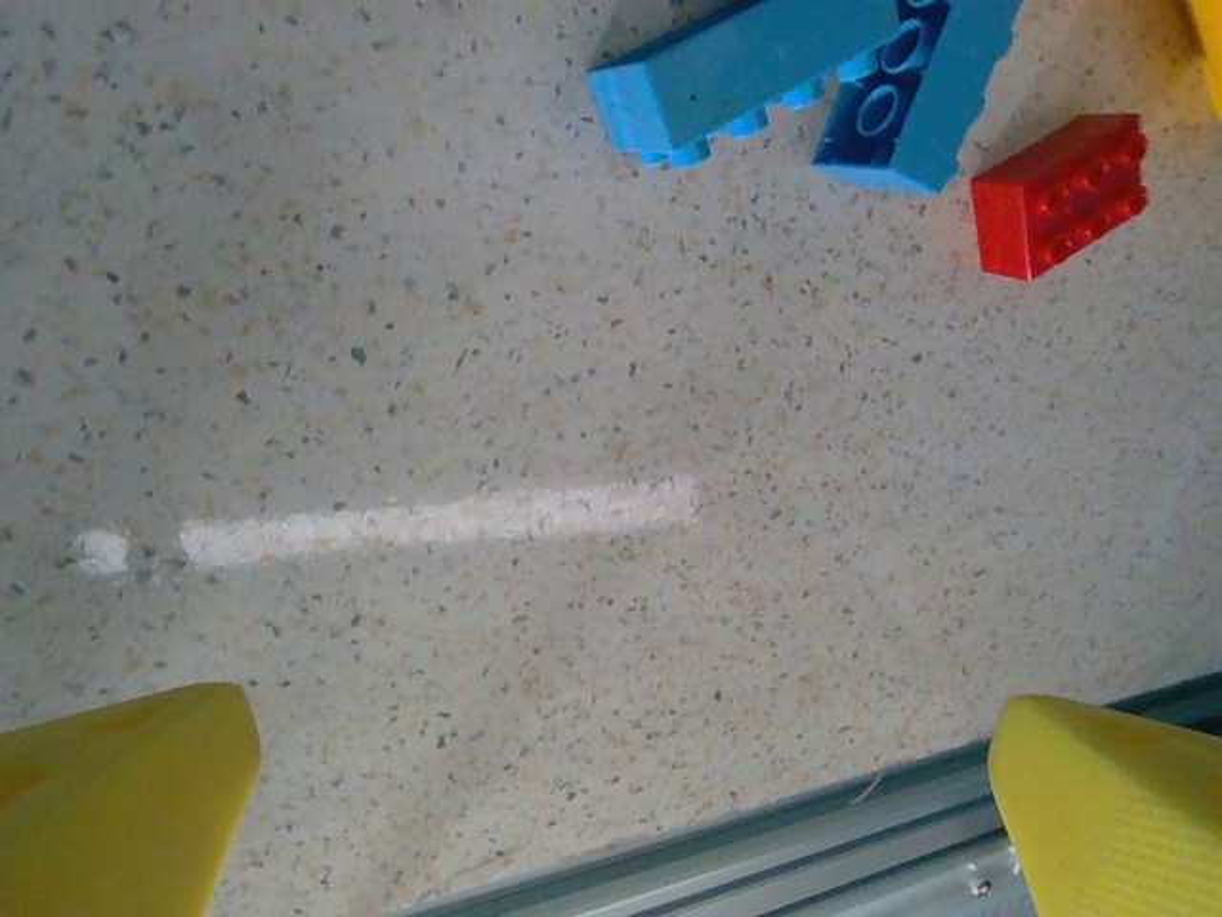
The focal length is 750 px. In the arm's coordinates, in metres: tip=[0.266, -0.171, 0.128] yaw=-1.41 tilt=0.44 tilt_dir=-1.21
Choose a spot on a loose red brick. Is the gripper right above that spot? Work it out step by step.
Loose red brick: at (1060, 191)
Going straight down, the gripper lands at: (432, 433)
Offset right in the image ≈ 0.183 m
Offset up in the image ≈ 0.056 m
Image right, in the arm's axes = (cos(yaw), sin(yaw)) = (cos(-1.41), sin(-1.41)) = (0.160, -0.987)
Image up, in the arm's axes = (-sin(yaw), cos(yaw)) = (0.987, 0.160)
Move = offset right × image right + offset up × image up = 0.183 × (0.160, -0.987) + 0.056 × (0.987, 0.160) = (0.085, -0.172) m
New position = tip + move = (0.266, -0.171) + (0.085, -0.172) = (0.351, -0.343) m
Distance to move = √(0.085² + (-0.172)²) = 0.192 m
Lined up (within 0.02 m)? 0.192 ≥ 0.02, so no
